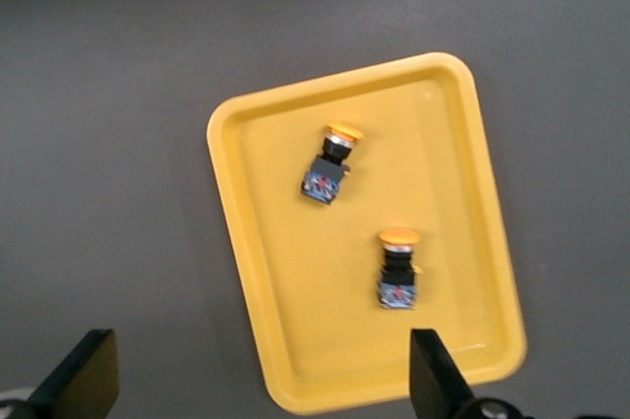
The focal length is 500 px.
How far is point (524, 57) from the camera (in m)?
0.498
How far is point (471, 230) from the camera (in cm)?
51.3
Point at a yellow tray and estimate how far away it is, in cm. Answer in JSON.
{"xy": [332, 350], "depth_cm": 53.8}
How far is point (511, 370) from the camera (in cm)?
50.0
